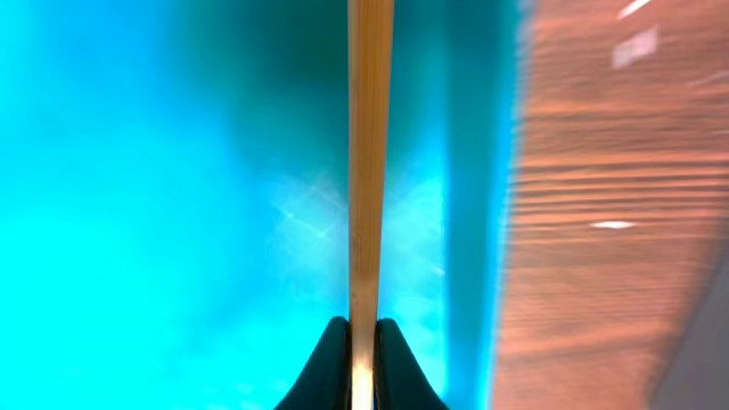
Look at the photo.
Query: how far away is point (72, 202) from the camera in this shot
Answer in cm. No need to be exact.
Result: Approx. 12 centimeters.
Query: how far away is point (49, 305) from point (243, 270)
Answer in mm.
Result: Approx. 82 millimeters.
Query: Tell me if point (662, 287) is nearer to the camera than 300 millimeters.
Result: Yep.
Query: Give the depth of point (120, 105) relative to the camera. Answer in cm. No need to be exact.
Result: Approx. 10 centimeters.
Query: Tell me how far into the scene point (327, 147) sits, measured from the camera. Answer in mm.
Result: Approx. 107 millimeters.
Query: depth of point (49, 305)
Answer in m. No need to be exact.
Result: Approx. 0.14 meters.
